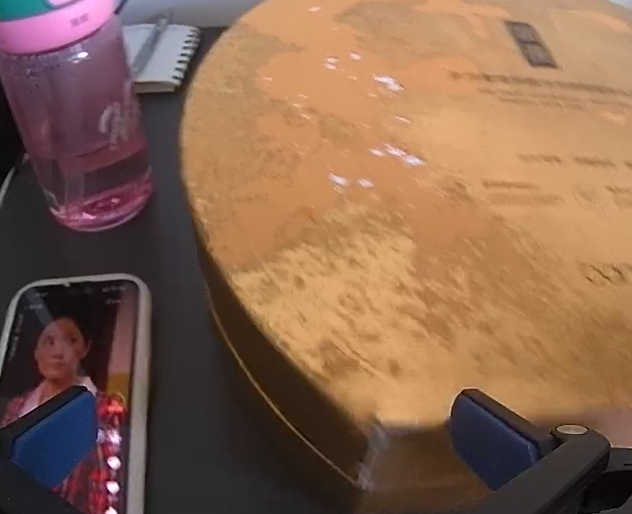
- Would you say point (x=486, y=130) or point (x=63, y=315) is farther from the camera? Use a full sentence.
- Of point (x=486, y=130) and point (x=63, y=315), the more distant from the viewpoint is point (x=63, y=315).
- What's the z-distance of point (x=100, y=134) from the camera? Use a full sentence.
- In camera coordinates, point (x=100, y=134) has a depth of 28.3 centimeters.
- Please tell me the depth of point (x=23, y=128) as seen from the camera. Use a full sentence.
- The depth of point (x=23, y=128) is 27.4 centimeters.
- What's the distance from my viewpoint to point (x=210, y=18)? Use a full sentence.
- Along the camera's viewing axis, point (x=210, y=18) is 52.5 centimeters out.
